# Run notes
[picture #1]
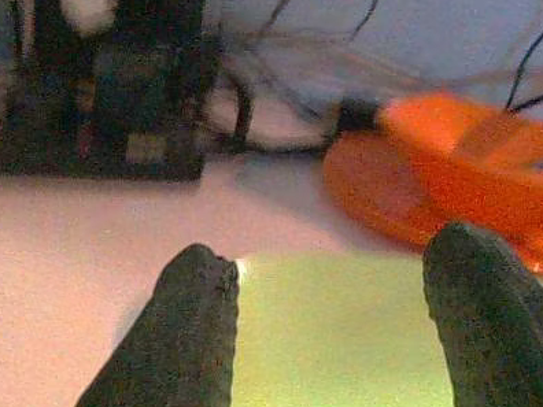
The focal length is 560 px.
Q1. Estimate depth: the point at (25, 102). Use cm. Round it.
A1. Roughly 36 cm

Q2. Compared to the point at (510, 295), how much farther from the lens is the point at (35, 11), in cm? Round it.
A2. Roughly 45 cm

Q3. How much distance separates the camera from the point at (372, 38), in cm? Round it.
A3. Roughly 56 cm

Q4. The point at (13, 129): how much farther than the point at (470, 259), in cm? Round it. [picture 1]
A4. Roughly 26 cm

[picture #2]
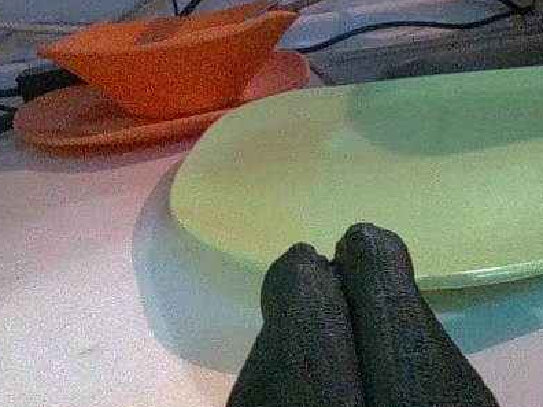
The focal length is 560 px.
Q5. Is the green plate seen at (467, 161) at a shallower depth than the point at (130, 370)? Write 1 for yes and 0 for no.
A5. 0

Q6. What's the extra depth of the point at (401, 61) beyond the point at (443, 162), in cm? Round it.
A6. Roughly 26 cm

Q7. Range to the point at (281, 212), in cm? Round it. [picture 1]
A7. Roughly 37 cm

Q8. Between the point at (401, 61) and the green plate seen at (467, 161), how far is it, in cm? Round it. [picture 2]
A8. Roughly 29 cm

